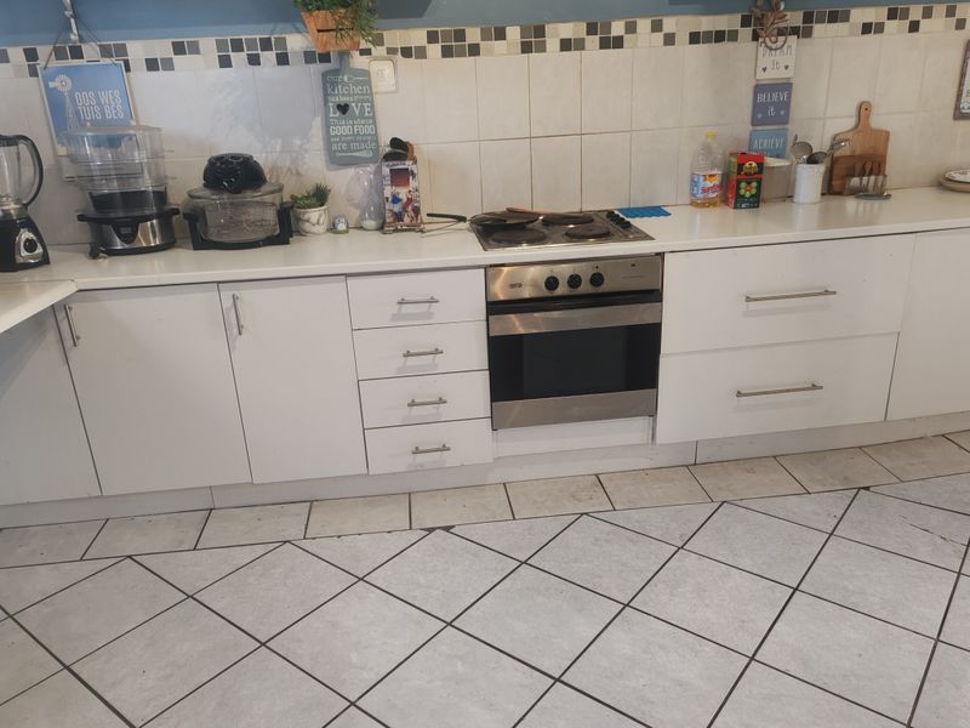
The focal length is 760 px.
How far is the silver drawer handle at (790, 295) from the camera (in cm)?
261.6
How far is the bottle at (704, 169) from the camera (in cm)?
298.8
